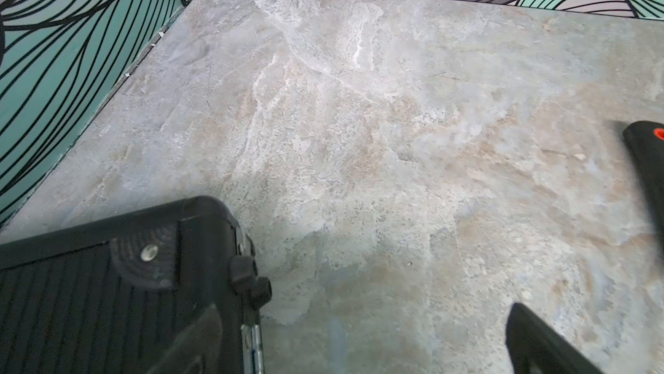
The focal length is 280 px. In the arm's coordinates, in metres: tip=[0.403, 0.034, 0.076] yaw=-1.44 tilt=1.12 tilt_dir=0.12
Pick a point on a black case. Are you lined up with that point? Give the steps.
Black case: pixel (87, 322)
Going straight down, the gripper lands at: (358, 339)
Offset right in the image ≈ -0.104 m
Offset up in the image ≈ 0.000 m
Image right, in the arm's axes = (cos(yaw), sin(yaw)) = (cos(-1.44), sin(-1.44)) = (0.130, -0.991)
Image up, in the arm's axes = (-sin(yaw), cos(yaw)) = (0.991, 0.130)
Move = offset right × image right + offset up × image up = -0.104 × (0.130, -0.991) + 0.000 × (0.991, 0.130) = (-0.014, 0.103) m
Target = tip + move = (0.403, 0.034) + (-0.014, 0.103) = (0.389, 0.137) m
Distance to move = √((-0.014)² + 0.103²) = 0.104 m
Lined up (within 0.02 m)? 0.104 ≥ 0.02, so no
